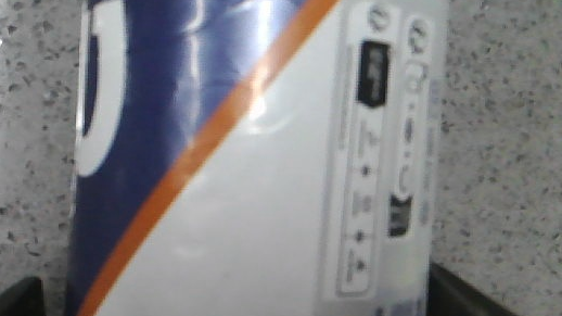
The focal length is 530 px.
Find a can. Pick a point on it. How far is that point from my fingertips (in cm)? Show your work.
Where the fingertips would meet: at (233, 310), depth ≈ 11.7 cm
Can: at (258, 124), depth ≈ 7.6 cm
Ahead = object depth - fingertip depth = 7.6 - 11.7 = -4.1 cm
Right of the fingertips ≈ 0.3 cm
Down from the fingertips ≈ -3.8 cm
Distance = √(ahead² + right² + down²) = √((-4.1)² + 0.3² + (-3.8)²) = 5.6 cm
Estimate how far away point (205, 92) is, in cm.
7.6
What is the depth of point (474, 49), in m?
0.171
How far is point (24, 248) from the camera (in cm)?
13.8
